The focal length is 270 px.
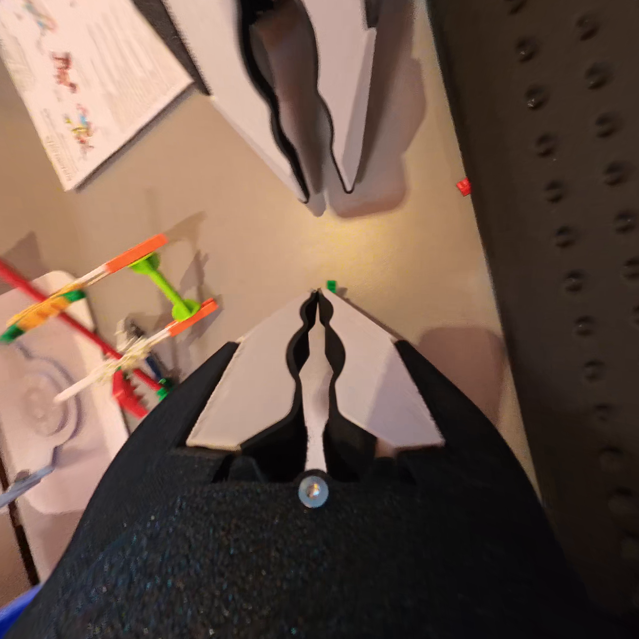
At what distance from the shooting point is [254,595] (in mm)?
40

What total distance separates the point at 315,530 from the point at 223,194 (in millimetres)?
206

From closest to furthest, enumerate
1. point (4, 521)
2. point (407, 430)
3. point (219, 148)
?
point (407, 430) → point (219, 148) → point (4, 521)

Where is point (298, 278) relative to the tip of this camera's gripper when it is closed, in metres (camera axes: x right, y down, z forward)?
(-0.015, -0.013, 0.035)

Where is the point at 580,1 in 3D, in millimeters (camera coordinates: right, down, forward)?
(114, -139, 117)

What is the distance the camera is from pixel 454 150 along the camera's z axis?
0.154m

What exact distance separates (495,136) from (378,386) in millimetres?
143

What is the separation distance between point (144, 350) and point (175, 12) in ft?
0.567

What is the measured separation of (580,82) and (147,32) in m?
0.260

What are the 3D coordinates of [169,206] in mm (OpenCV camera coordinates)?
(-116, -87, 206)

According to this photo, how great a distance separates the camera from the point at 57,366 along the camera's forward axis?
25.2cm

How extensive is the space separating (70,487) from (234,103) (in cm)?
36.8

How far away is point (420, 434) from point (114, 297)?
0.866 ft

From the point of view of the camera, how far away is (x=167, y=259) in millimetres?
213

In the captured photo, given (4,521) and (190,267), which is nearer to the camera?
(190,267)

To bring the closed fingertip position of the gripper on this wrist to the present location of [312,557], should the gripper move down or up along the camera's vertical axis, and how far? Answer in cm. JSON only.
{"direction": "down", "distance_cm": 5.4}

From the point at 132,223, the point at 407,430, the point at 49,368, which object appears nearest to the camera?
the point at 407,430

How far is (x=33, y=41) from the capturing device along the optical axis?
0.210m

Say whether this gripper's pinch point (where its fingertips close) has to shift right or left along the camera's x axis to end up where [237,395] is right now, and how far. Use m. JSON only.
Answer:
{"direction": "left", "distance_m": 0.023}

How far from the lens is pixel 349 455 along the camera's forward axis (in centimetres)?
7.6

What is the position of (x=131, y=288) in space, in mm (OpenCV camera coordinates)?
(-157, -26, 225)

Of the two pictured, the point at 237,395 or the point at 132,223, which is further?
the point at 132,223

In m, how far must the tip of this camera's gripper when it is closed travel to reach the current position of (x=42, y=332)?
0.283

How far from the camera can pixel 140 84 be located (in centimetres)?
19.2

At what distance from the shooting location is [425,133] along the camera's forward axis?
0.157m

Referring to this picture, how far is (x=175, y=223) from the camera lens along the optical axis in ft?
0.678

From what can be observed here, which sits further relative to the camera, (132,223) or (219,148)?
(132,223)
